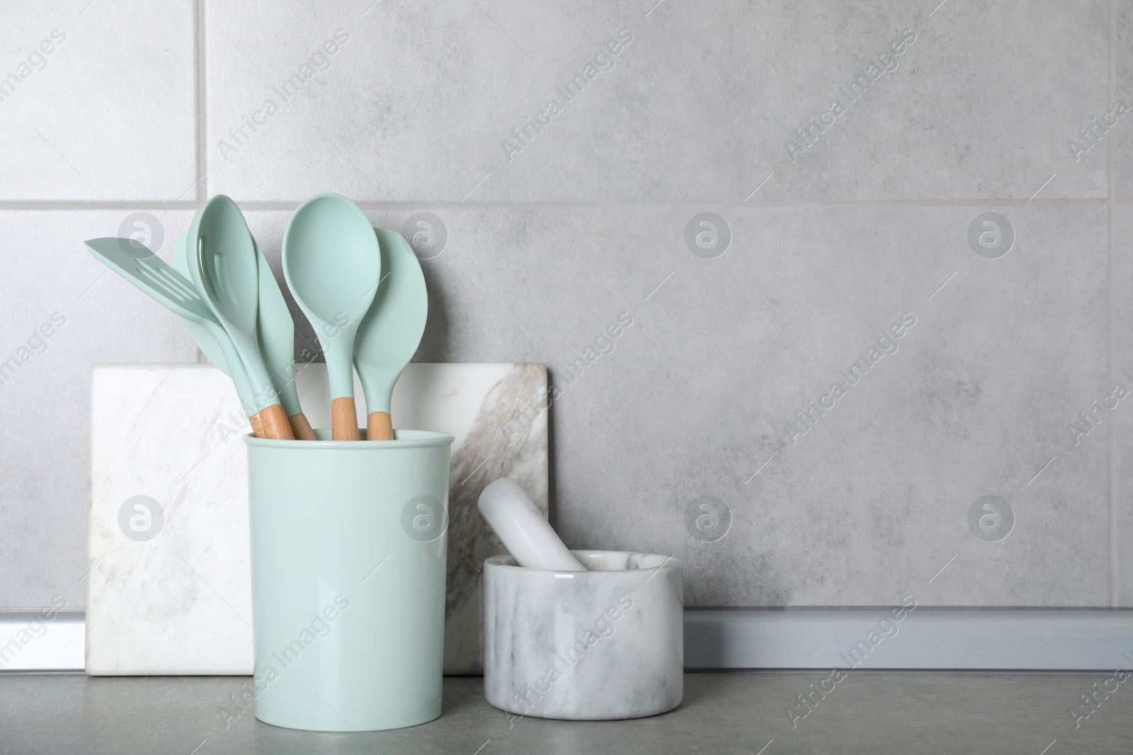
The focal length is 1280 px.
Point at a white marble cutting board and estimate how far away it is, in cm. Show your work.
Position in the image: (205, 503)
Edges: (90, 550), (545, 428)
Apparent size = sqrt((545 - 90)^2 + (550 - 428)^2) = 471 px
Physical size: about 32.7 cm
Distance = focal length * physical size / apparent size = 1280 * 32.7 / 471 = 88.9 cm
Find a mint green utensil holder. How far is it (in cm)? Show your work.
Position in the image: (349, 579)
Edges: (345, 729), (362, 432)
Apparent size = sqrt((362 - 345)^2 + (729 - 432)^2) = 297 px
Physical size: about 17.6 cm
Distance = focal length * physical size / apparent size = 1280 * 17.6 / 297 = 75.9 cm
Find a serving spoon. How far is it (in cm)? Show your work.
Position in the image: (333, 289)
Edges: (326, 194), (345, 438)
Apparent size = sqrt((345 - 326)^2 + (438 - 194)^2) = 245 px
Physical size: about 16.2 cm
Distance = focal length * physical size / apparent size = 1280 * 16.2 / 245 = 84.6 cm
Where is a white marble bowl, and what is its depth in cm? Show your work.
Position in the image: (585, 636)
Edges: (485, 643), (682, 630)
Apparent size = sqrt((682 - 485)^2 + (643 - 630)^2) = 197 px
Physical size: about 11.8 cm
Distance = focal length * physical size / apparent size = 1280 * 11.8 / 197 = 76.7 cm
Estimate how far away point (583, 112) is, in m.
0.919
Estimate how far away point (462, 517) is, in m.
0.891
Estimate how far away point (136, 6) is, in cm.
91.7
